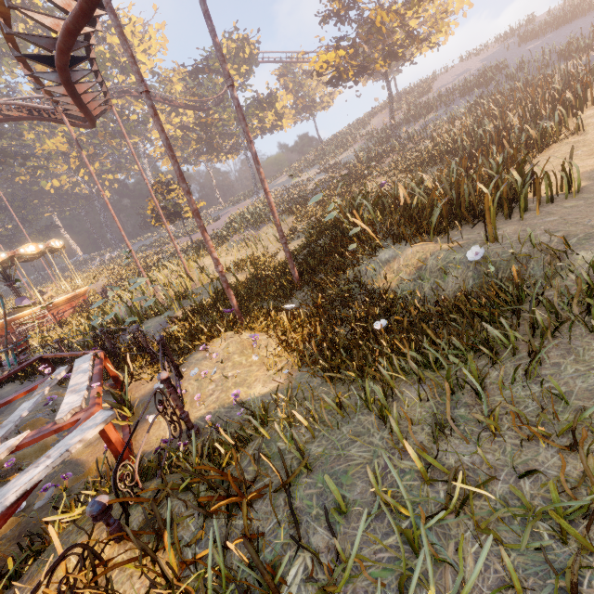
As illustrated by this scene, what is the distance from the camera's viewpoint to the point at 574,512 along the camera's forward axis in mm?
1426

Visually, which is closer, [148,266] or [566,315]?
[566,315]

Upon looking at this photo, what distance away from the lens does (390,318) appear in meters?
5.23

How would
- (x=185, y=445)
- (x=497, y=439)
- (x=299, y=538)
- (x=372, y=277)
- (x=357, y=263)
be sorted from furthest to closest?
(x=357, y=263), (x=372, y=277), (x=185, y=445), (x=497, y=439), (x=299, y=538)

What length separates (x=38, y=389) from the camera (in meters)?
5.38

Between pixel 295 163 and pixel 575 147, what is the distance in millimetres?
52084

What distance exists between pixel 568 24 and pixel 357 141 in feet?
80.1

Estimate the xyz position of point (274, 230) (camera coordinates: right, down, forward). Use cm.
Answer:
(-167, -488, 2184)

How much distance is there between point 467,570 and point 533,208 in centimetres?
733

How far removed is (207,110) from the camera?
4184 centimetres

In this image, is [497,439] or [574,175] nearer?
[497,439]

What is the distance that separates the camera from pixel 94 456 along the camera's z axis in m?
5.20

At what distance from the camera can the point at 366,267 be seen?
6.69 meters

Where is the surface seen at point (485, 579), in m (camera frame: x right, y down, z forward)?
(0.88, 1.32, 1.39)

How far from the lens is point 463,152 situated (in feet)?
48.1

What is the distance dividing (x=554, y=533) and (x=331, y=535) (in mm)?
1122

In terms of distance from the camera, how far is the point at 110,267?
34.5 metres

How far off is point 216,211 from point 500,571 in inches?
2477

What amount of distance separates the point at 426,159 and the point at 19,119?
2465 cm

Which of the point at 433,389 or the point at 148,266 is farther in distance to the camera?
the point at 148,266

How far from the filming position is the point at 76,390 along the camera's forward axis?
15.7 ft

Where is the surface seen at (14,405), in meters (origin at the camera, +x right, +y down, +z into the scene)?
(-7.35, 2.81, 7.73)

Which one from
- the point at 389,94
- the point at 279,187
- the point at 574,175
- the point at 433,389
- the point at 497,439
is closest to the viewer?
the point at 497,439
